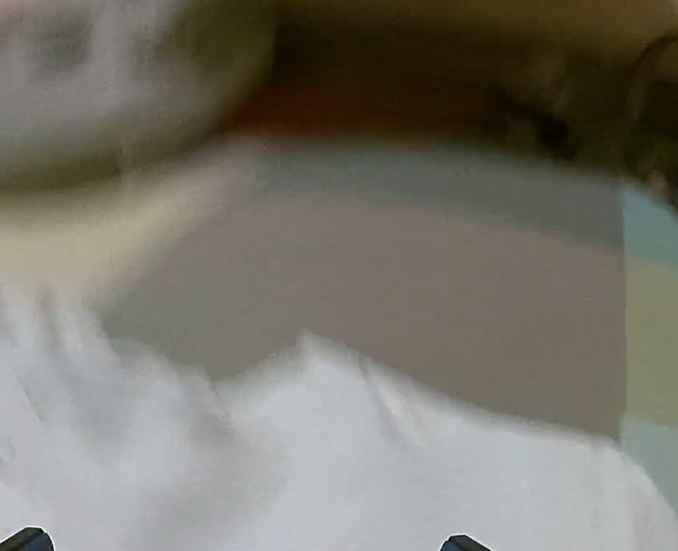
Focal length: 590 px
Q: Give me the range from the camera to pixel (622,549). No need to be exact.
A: Approx. 15 centimeters.
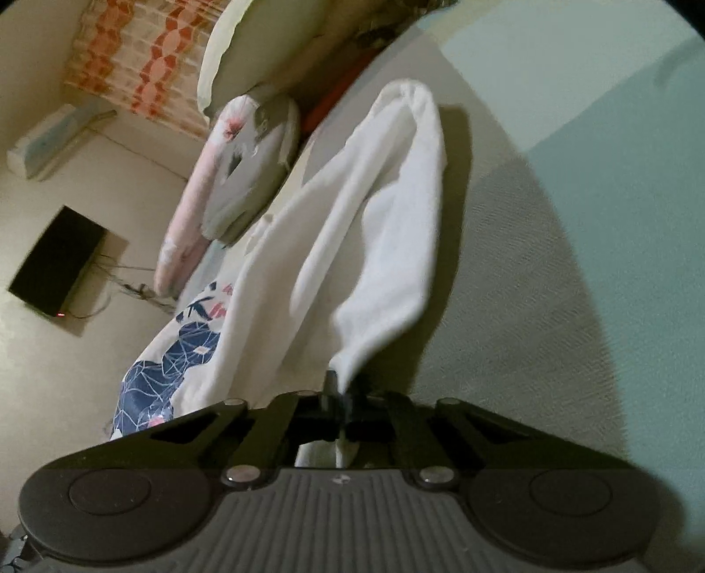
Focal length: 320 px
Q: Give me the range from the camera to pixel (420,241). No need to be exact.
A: Approx. 13 centimeters.
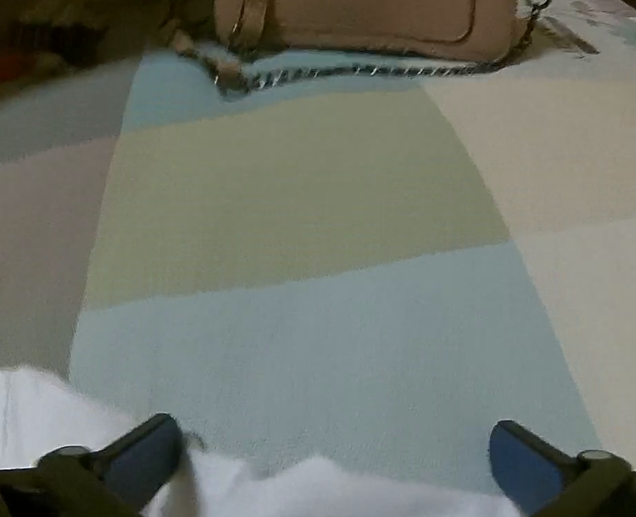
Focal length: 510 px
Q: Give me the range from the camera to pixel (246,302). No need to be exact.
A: Approx. 18 centimeters.
